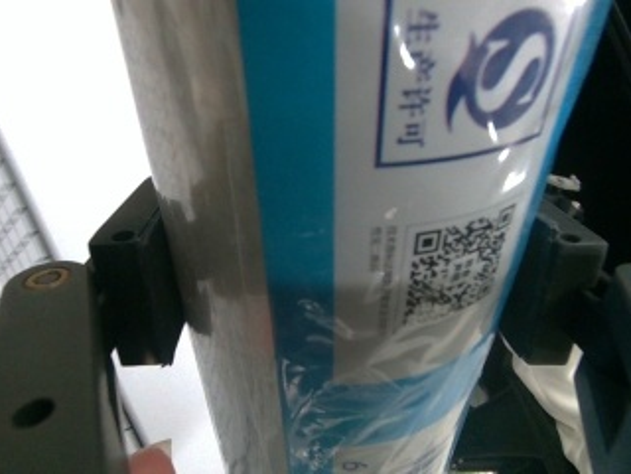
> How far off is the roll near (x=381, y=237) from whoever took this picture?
The distance from the camera to the roll near (x=381, y=237) is 0.060m.
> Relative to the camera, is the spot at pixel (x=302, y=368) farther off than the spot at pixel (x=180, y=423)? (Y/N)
N
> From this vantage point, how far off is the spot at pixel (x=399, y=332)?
Judging by eye, the spot at pixel (x=399, y=332) is 0.069m from the camera.
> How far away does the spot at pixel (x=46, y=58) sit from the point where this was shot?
The camera is separated from the spot at pixel (x=46, y=58) by 0.313m.
